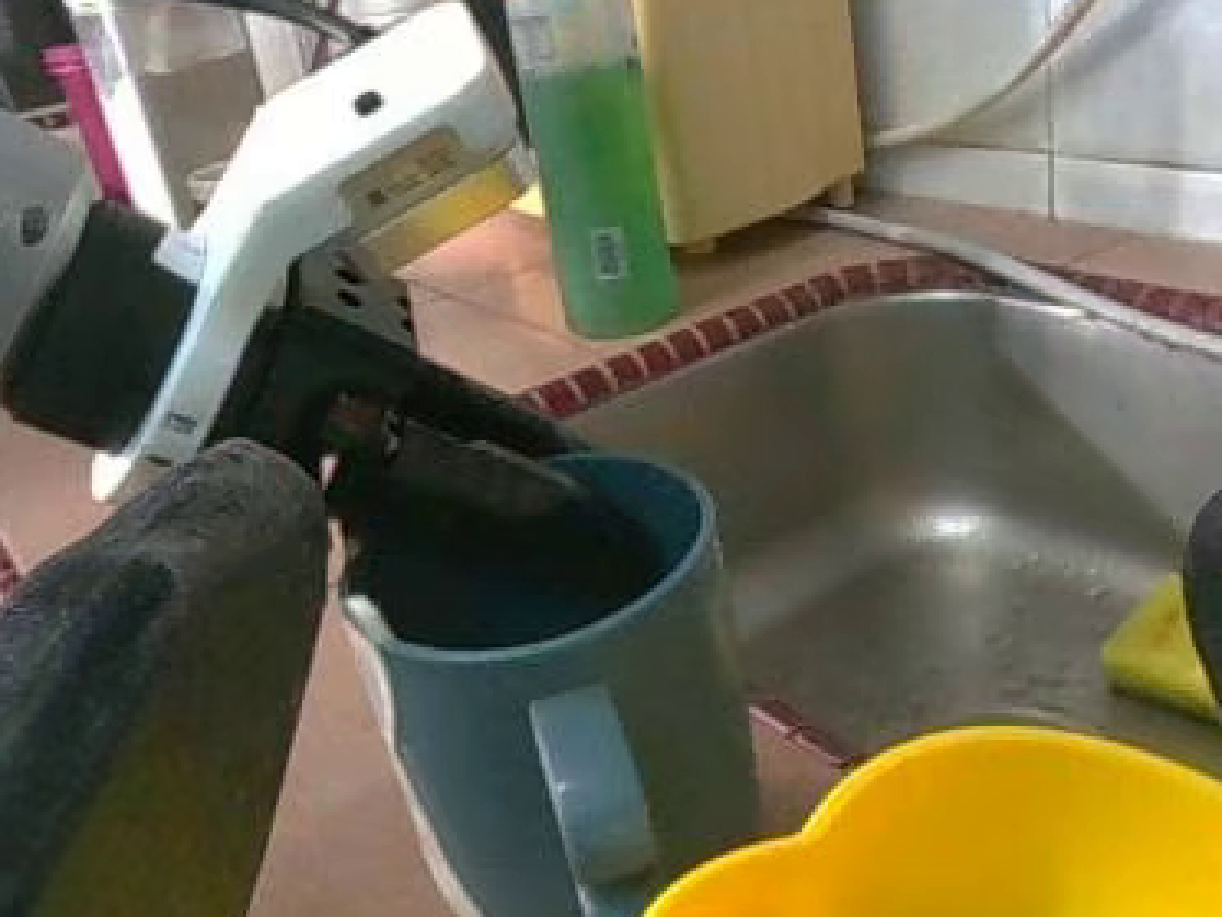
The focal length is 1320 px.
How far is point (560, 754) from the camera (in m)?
0.233
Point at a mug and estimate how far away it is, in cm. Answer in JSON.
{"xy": [573, 767], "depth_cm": 23.0}
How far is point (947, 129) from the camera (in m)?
0.780
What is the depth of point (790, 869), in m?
0.194
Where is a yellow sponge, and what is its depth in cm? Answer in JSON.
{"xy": [1151, 658], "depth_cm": 58.4}
